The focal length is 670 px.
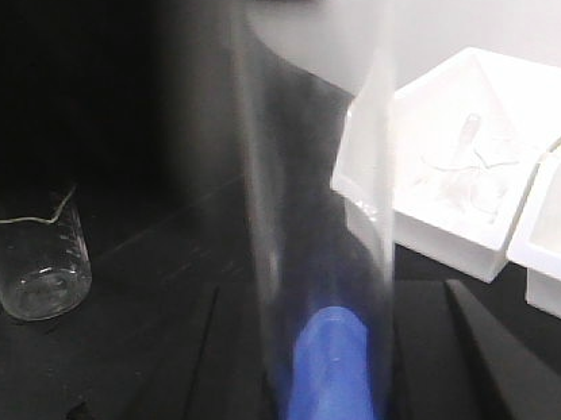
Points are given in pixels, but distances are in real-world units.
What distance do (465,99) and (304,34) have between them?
25.12 inches

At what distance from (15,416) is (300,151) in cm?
45.8

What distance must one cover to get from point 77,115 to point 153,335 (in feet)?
1.420

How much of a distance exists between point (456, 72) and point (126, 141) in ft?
1.996

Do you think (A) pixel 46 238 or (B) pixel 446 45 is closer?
(A) pixel 46 238

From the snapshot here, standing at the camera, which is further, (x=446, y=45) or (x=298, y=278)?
(x=446, y=45)

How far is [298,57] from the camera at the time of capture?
0.263ft

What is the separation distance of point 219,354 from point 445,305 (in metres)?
0.034

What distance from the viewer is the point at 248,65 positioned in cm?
8.1

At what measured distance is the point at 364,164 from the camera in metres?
0.088

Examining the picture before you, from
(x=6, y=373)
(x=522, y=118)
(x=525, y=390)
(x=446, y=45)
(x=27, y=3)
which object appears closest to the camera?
(x=525, y=390)

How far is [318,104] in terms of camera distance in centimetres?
8.2

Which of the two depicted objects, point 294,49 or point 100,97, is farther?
point 100,97

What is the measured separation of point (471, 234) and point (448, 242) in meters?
0.027

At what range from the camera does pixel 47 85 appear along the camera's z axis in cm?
11.9

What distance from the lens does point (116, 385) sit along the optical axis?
0.498 m

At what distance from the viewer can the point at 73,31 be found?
0.113 m

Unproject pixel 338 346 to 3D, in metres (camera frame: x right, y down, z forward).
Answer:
(0.008, 0.019, 0.093)

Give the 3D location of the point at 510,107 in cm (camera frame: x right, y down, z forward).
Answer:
(23.6, -10.5, 66.5)

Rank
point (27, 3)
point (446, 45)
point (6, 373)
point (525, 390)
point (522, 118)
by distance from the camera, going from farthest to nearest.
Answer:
point (446, 45) > point (522, 118) > point (6, 373) > point (27, 3) > point (525, 390)

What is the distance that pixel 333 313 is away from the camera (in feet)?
0.305

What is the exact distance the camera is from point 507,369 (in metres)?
0.081

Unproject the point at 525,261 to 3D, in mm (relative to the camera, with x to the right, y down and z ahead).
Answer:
(178, 38, 481)
